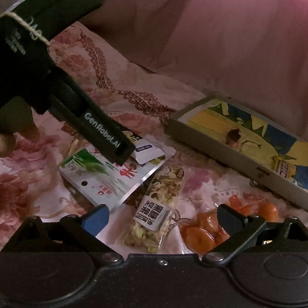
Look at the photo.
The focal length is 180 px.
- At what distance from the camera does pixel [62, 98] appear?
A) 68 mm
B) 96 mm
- B) 96 mm
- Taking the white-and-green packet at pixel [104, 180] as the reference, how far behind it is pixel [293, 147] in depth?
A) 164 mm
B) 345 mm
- A) 164 mm
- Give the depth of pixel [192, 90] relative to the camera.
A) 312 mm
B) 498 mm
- B) 498 mm
